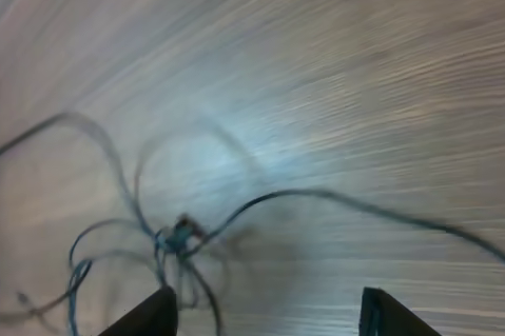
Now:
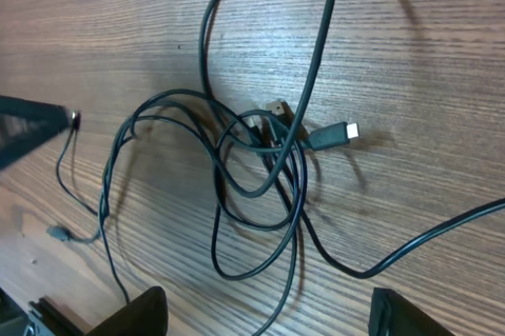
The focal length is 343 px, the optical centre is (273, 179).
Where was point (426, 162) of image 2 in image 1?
[268, 233]
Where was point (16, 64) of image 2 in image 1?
[16, 241]
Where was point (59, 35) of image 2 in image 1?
[45, 211]
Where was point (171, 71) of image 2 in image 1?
[120, 217]
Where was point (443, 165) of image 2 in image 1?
[276, 232]
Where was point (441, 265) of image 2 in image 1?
[297, 297]
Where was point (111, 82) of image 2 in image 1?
[84, 236]
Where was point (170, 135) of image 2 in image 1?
[128, 262]
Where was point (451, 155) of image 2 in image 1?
[278, 224]
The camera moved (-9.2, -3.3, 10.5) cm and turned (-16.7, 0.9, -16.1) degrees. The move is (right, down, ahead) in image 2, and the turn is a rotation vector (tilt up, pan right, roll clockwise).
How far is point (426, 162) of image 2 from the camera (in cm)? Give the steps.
Match in image 1: (268, 233)
Lens distortion: small
Corrected for the turn = (268, 233) rotated by (16.7, -0.9, 16.1) degrees = (262, 129)
Parallax in x = 262 - 426 = -164 px
Pixels from centre = 262 - 273 = -11 px
Depth = (focal length * move right - pixels from centre * move ahead) / parallax = (343 * (-9.2) - (-11) * 10.5) / (-164) = (-3155.6 - (-115.5)) / (-164) = -3040.1 / (-164) = 18.5 cm
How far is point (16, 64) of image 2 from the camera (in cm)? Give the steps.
Match in image 1: (16, 241)
Lens distortion: small
Corrected for the turn = (16, 241) rotated by (16.7, -0.9, 16.1) degrees = (9, 65)
Parallax in x = 9 - 16 = -7 px, too small to triangulate
Depth by eye ≈ 46.8 cm
